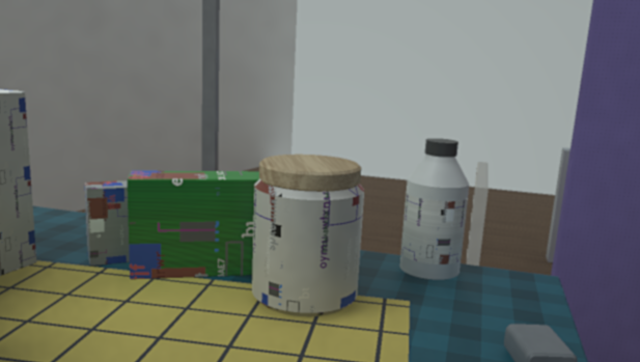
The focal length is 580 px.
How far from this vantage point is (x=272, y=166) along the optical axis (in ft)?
1.441

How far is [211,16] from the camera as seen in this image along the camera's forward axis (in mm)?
2421

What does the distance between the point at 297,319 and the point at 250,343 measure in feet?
0.170

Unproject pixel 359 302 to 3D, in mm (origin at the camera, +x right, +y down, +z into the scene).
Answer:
(33, 101, 483)

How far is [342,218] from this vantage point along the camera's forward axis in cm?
43.7

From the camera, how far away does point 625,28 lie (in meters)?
1.784

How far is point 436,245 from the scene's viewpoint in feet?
1.764

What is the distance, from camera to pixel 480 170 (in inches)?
68.02

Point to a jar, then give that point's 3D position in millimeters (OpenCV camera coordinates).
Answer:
(307, 233), at (-9, 39, 431)

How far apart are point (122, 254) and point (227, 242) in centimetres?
10.6

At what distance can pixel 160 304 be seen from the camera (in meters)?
0.460

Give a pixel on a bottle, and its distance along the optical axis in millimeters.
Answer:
(435,214), 532 millimeters

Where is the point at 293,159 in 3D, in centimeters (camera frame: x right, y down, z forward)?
(-2.2, -1.8, 47.5)

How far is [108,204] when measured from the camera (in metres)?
0.528
